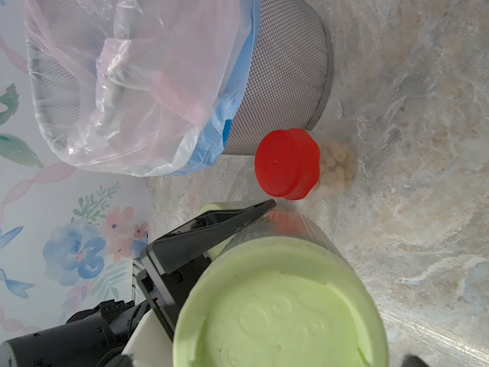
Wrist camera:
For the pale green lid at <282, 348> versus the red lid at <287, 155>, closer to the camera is the pale green lid.
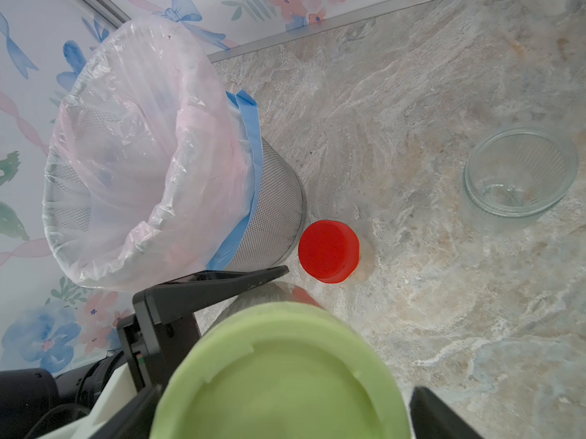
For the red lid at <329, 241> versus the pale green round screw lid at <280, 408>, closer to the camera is the pale green round screw lid.
